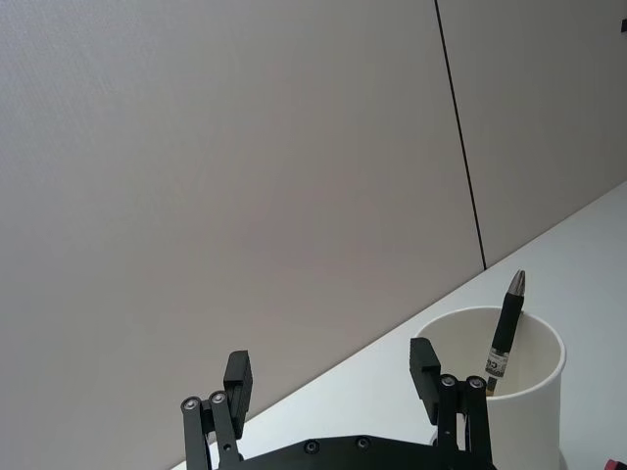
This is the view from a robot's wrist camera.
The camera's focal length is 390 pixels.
**Is the separation between the point at (464,189) and the camera under 10 inches?**
No

**Need depth of the point at (219,17) from the camera. No need to be exact.**
Close to 13 inches.

**which of the point at (506,77) and the point at (60,113) does the camera see from farther away**
the point at (506,77)

**Assess if the point at (335,141) is at a larger distance from the camera than the point at (460,369).**
Yes

**From this vantage point, how far off is the point at (466,47)? No need to be exact.**
It's about 18 inches away.

**dist the point at (219,17) to the point at (466,47)? No need to be exact.**
Just about 12 inches.

